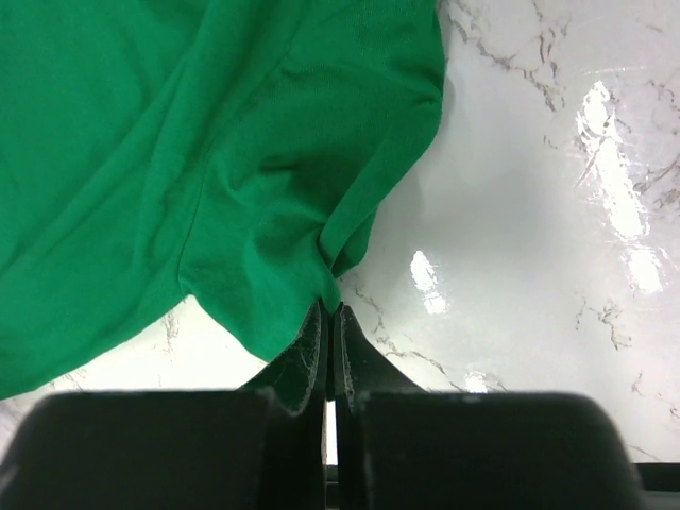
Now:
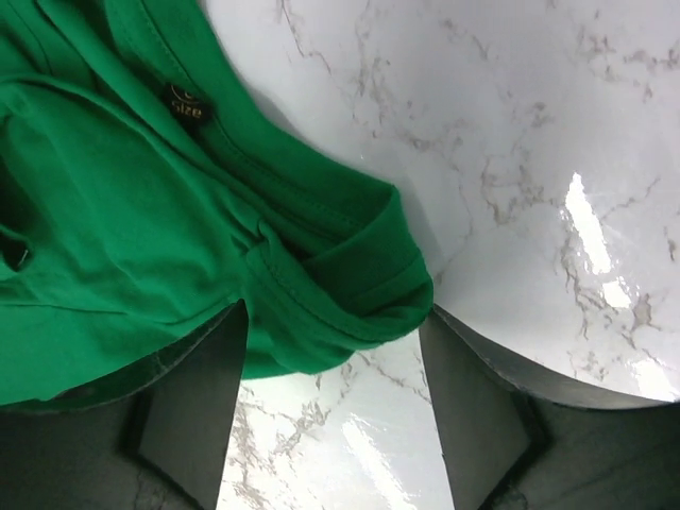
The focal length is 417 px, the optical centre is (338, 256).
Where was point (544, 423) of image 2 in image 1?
on the gripper
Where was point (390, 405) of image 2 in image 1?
[486, 107]
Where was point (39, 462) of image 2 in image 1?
on the gripper
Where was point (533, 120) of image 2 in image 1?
out of view
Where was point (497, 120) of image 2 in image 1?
out of view
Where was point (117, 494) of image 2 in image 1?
on the gripper
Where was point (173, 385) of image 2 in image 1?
on the gripper
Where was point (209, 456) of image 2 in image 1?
on the gripper
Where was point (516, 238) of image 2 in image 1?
out of view
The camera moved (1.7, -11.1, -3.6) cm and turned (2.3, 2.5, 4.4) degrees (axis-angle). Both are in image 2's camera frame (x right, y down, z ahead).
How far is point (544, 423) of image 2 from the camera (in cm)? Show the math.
Same point in image 1: it moves with the camera, so can't triangulate
Estimated depth ≈ 6.1 cm
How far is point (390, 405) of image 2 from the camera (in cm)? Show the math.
Same point in image 1: (486, 107)
Lens distortion: small
Without the rotation = (486, 107) rotated by (-2.3, -2.5, -4.4) degrees = (453, 118)
Shift in y = 118 − 405 = -287 px
Pixels from centre = 118 − 256 = -138 px
Depth = (focal length × move down − pixels from centre × move ahead) / shift = (417 × (-11.1) − (-138) × (-3.6)) / (-287) = (-4628.7 − 496.8) / (-287) = -5125.5 / (-287) = 17.9 cm
